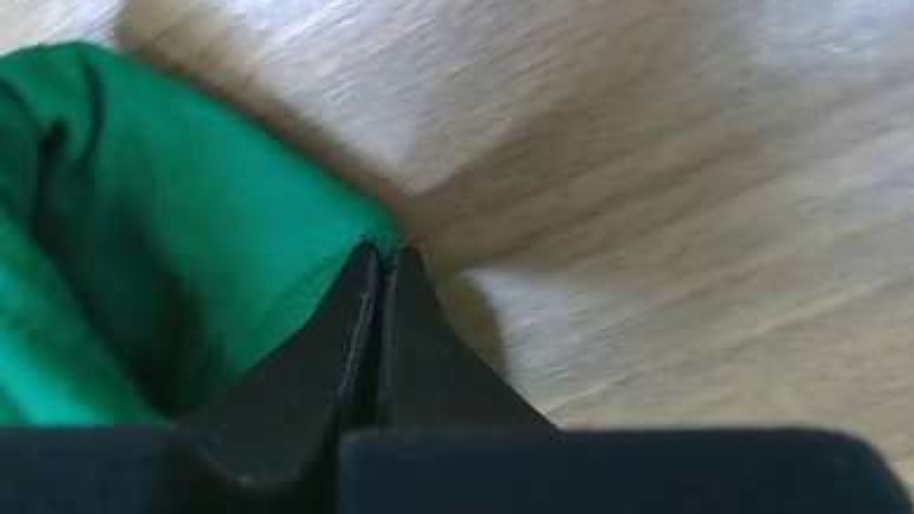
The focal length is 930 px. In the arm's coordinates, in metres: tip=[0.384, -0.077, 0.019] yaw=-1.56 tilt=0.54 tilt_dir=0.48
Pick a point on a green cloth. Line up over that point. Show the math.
Green cloth: pixel (110, 245)
Spot straight below the gripper: (395, 250)
Offset right in the picture ≈ -0.044 m
Offset up in the picture ≈ 0.002 m
Picture right, in the arm's axes = (cos(yaw), sin(yaw)) = (cos(-1.56), sin(-1.56)) = (0.011, -1.000)
Picture up, in the arm's axes = (-sin(yaw), cos(yaw)) = (1.000, 0.011)
Move = offset right * picture right + offset up * picture up = -0.044 * (0.011, -1.000) + 0.002 * (1.000, 0.011) = (0.002, 0.044) m
Target = tip + move = (0.384, -0.077) + (0.002, 0.044) = (0.386, -0.033) m
Length of the move = sqrt(0.002^2 + 0.044^2) = 0.044 m
Already lined up (within 0.02 m)? 0.044 >= 0.02, so no
